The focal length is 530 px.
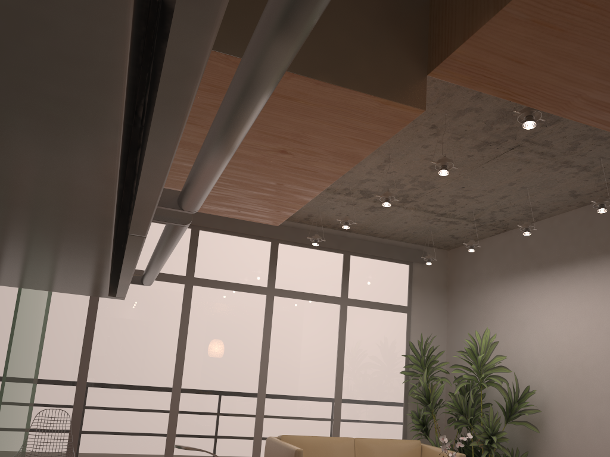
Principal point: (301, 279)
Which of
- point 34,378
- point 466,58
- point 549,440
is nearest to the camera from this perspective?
point 466,58

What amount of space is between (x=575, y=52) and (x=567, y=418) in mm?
4283

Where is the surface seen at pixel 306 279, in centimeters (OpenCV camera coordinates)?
(7, 0, 682)

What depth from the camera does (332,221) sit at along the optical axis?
6705 mm

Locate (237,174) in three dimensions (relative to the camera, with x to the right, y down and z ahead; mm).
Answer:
(-395, -657, 3289)

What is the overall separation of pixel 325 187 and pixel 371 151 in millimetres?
629

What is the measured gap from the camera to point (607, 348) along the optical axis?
16.6 ft

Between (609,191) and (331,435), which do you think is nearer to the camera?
(609,191)

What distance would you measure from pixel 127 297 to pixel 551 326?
4729 millimetres

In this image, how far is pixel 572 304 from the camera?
5.49 meters

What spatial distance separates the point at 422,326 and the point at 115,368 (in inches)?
160

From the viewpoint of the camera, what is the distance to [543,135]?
4.09m

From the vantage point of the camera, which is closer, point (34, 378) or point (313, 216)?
point (34, 378)

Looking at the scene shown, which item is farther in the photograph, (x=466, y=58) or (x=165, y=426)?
(x=165, y=426)

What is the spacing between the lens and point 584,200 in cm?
535

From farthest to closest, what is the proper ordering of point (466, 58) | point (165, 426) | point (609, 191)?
point (165, 426)
point (609, 191)
point (466, 58)

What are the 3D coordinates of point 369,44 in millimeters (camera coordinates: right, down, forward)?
(298, -1031, 2303)

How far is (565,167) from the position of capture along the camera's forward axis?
182 inches

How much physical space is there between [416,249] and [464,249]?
26.2 inches

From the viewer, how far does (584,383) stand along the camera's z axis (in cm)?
523

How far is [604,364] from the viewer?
199 inches

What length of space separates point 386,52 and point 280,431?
501cm

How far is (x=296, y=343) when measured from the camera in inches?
261
